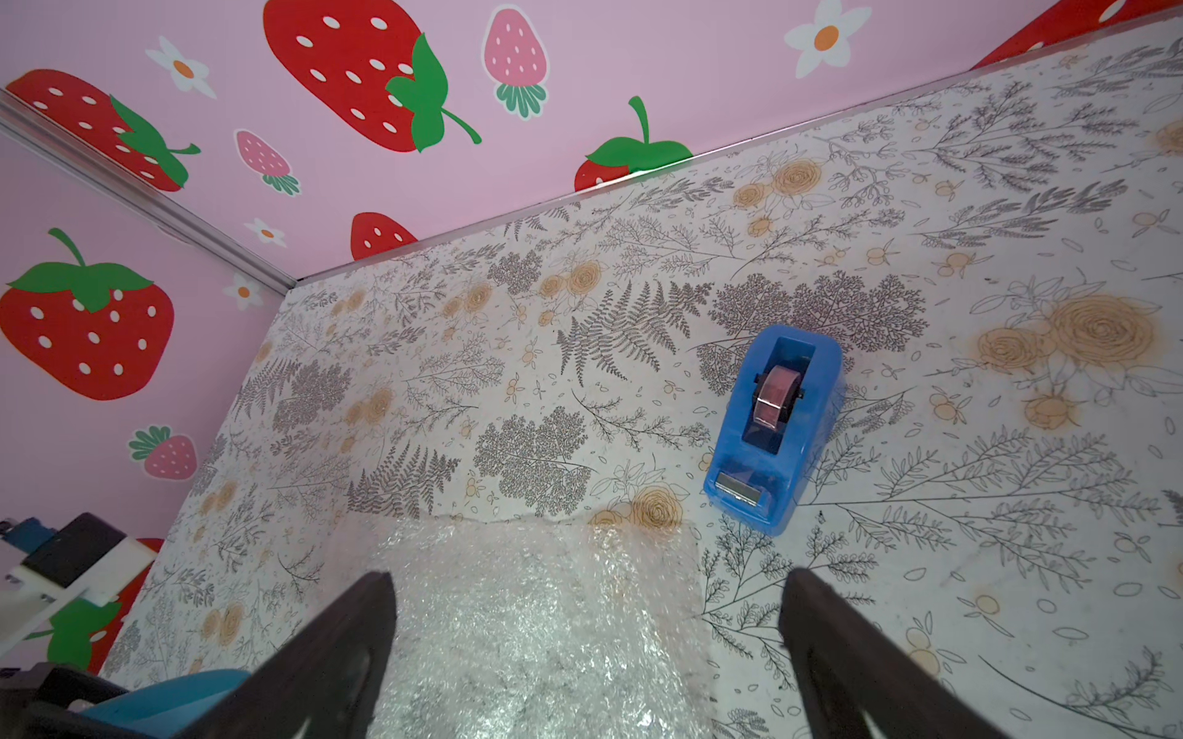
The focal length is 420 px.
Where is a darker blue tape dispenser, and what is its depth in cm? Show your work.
Position in the image: (790, 388)
Opposite edges: (737, 518), (812, 334)
Size in the image = sqrt((812 - 737)^2 + (518 - 334)^2) = 199 px
Physical size ≈ 11.7 cm
Distance = focal length * physical size / size in the image = 420 * 11.7 / 199 = 24.7 cm
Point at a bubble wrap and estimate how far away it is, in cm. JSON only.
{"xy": [552, 635], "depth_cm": 30.1}
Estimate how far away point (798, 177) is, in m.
0.375
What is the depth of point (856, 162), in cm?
35.5
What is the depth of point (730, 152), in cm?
42.7
